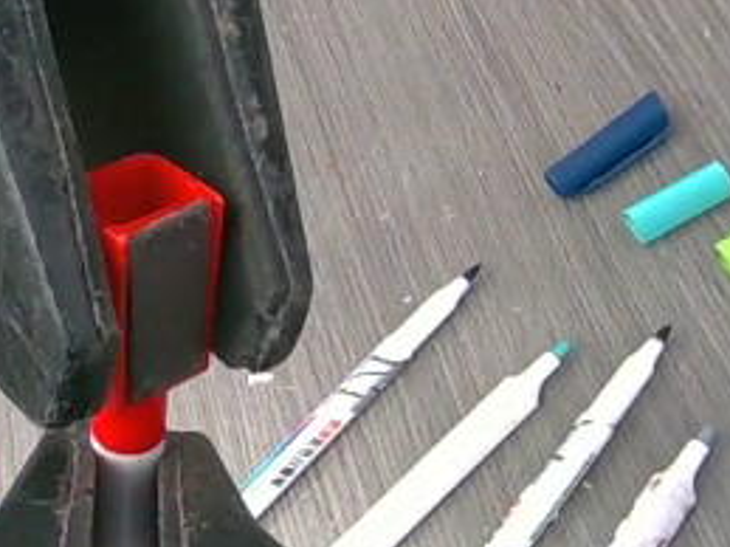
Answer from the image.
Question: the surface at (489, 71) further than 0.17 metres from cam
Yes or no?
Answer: Yes

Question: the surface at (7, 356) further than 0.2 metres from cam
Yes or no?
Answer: No

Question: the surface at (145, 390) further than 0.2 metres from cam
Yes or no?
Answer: No

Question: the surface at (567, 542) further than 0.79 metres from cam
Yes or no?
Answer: No

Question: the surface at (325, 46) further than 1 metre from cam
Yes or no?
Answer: No

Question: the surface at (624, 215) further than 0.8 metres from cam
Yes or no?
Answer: No

